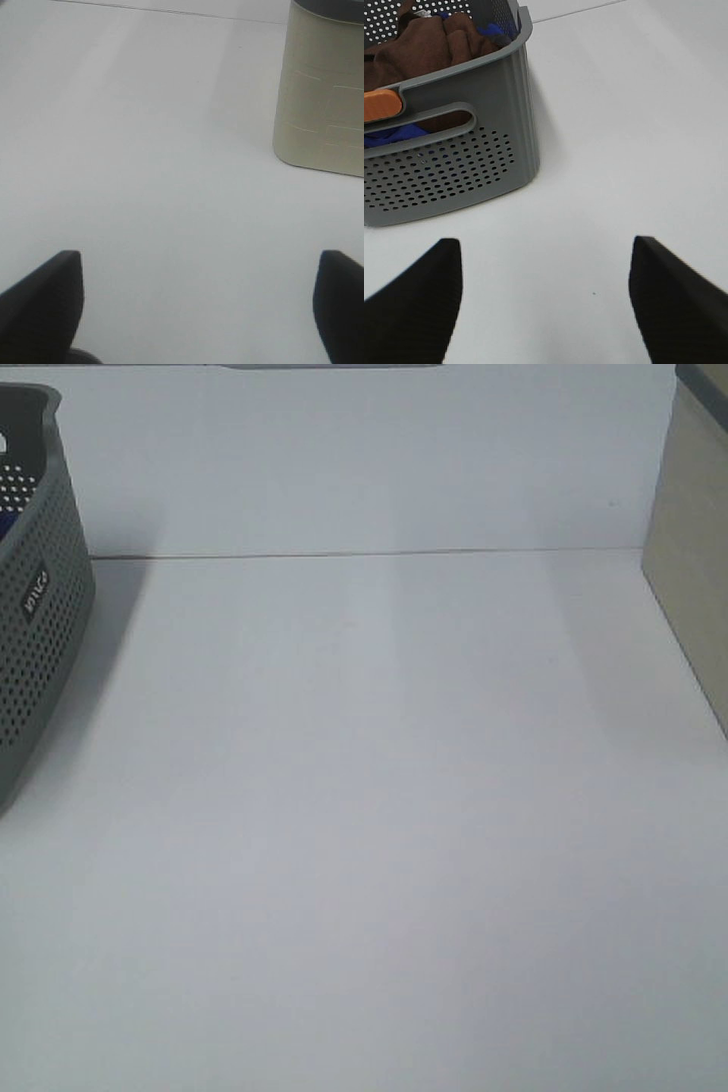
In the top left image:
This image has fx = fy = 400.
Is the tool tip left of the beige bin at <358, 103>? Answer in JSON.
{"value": true}
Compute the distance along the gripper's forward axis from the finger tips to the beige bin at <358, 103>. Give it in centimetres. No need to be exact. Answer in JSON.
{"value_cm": 27}
